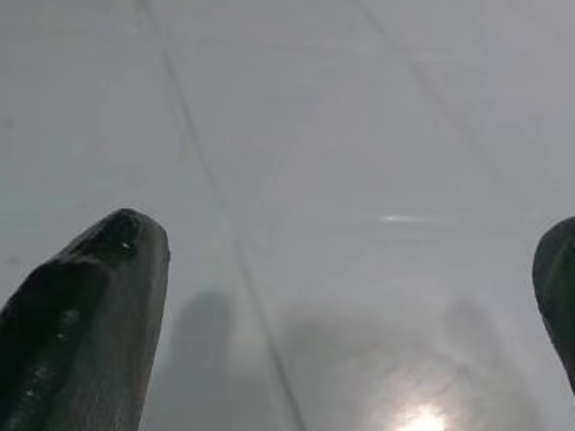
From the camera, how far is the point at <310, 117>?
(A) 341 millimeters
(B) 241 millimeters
(B)
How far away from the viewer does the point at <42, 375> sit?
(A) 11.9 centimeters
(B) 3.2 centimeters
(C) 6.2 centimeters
(C)
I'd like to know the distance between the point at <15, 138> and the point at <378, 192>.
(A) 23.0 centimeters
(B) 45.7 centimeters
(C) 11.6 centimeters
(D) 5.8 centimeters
(C)
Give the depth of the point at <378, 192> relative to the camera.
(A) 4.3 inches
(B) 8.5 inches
(B)
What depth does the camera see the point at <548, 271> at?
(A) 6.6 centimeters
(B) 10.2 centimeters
(B)
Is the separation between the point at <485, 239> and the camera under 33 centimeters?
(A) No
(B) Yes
(B)
